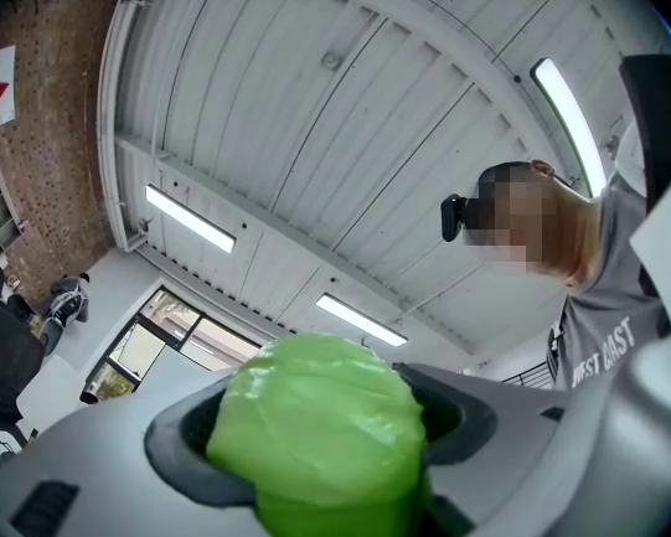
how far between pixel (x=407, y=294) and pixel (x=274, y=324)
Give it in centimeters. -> 217.9 centimeters.
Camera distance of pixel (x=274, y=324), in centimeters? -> 301.8 centimeters.
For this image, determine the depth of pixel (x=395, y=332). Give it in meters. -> 2.044 meters.
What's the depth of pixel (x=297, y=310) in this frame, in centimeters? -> 268.9 centimeters.
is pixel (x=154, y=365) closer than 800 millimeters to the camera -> No.
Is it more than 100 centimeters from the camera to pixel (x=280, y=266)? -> Yes.
